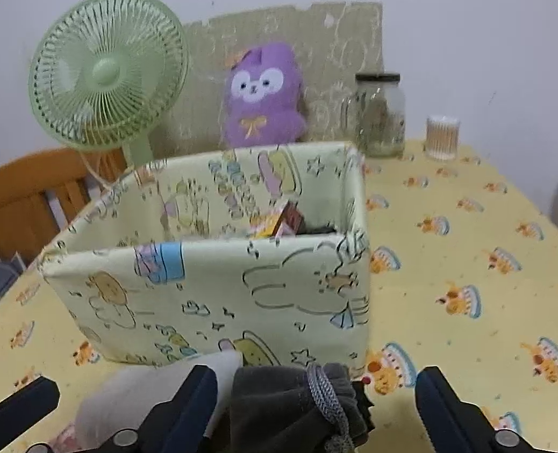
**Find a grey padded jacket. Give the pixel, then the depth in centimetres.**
Not visible

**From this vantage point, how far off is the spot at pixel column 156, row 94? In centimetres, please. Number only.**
39.7

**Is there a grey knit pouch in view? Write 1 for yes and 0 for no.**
1

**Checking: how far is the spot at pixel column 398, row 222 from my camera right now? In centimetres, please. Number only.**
33.0

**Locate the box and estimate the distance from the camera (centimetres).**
column 222, row 292, 15.5 centimetres

